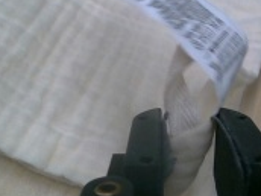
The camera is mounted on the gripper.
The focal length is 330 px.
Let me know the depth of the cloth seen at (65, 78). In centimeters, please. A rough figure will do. 16 centimeters
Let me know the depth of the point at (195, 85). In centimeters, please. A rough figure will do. 10 centimeters
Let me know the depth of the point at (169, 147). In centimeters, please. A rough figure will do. 9 centimeters
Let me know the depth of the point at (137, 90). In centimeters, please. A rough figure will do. 16 centimeters
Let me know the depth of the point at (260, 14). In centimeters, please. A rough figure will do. 19 centimeters
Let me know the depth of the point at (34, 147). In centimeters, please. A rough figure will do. 14 centimeters
